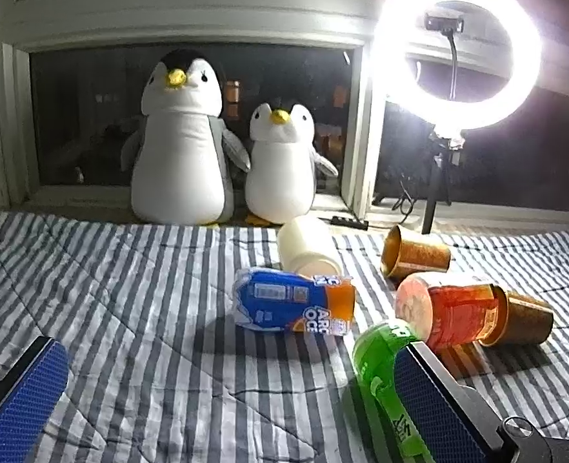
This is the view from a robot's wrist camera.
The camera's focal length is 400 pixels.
So which is further, the surface at (534,155) or the surface at (428,258)?

The surface at (534,155).

distance from camera to the surface at (402,114)?

28.7 inches.

the camera and the surface at (8,401) more than 6 inches apart? Reply YES or NO.

NO.

